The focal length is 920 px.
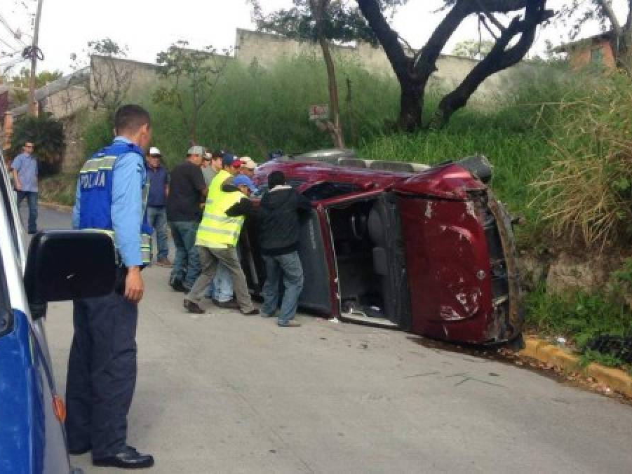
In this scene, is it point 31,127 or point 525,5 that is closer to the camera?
point 525,5

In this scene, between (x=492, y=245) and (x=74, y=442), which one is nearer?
(x=74, y=442)

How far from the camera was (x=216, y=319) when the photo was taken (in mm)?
9867

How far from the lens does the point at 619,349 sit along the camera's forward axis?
8.12 meters

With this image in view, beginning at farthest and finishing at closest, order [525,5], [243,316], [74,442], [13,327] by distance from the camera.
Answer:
1. [525,5]
2. [243,316]
3. [74,442]
4. [13,327]

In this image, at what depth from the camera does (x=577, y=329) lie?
8.90 m

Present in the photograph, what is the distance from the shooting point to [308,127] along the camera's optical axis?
24493 mm

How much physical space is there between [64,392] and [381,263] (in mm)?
3842

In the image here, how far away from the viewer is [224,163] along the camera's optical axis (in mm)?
10342

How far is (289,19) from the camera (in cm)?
2095

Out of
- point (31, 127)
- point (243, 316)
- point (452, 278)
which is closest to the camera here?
point (452, 278)

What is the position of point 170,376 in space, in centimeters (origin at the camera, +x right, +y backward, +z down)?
(-116, -733, 111)

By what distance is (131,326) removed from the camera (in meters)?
5.08

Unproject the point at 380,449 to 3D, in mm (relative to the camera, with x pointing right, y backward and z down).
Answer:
(411, -5829, 1350)

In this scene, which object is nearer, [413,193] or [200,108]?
[413,193]

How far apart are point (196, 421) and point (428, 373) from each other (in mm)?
2476

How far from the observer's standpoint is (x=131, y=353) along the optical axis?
5099 mm

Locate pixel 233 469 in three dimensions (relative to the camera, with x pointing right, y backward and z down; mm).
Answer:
(-473, -5303, 1342)

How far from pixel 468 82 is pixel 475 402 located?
44.0 feet

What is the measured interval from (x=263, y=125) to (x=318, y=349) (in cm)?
1726

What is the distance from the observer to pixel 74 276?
2890 millimetres

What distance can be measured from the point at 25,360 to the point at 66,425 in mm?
3091

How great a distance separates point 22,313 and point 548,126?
10.2 m
